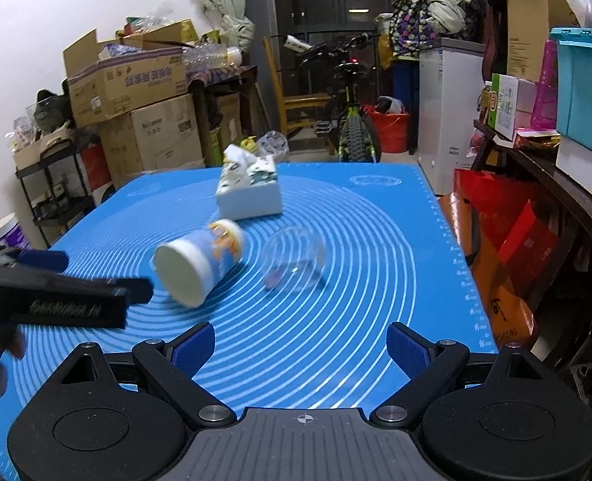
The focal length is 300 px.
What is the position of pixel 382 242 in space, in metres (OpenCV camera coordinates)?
(0.102, 0.002, 0.348)

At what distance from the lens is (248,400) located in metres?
0.20

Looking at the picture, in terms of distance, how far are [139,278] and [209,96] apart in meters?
1.46

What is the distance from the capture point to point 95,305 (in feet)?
0.39

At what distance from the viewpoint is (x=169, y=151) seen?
3.812 feet

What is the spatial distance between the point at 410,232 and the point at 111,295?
13.23 inches

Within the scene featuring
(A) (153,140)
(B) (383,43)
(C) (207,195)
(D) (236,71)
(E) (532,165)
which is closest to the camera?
(C) (207,195)

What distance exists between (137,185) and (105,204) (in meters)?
0.10

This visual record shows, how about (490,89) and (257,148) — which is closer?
(490,89)

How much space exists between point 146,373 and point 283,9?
2945 millimetres

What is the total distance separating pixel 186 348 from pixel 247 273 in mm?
224

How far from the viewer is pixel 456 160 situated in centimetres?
128.5

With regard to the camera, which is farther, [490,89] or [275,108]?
[275,108]

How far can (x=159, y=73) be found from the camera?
1.01 meters

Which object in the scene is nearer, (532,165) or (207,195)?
(207,195)

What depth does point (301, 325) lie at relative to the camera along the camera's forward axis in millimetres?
255

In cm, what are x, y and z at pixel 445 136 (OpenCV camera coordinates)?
(70.7, -50.4, 125.8)

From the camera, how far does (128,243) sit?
41.3 centimetres

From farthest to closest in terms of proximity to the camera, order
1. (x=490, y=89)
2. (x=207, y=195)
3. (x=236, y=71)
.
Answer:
1. (x=236, y=71)
2. (x=490, y=89)
3. (x=207, y=195)

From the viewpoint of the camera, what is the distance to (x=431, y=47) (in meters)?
1.22

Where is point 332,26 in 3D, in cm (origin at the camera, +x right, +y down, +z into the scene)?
(34.4, -211.6, 242.0)

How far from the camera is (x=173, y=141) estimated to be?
117.0cm

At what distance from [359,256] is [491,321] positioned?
407 millimetres
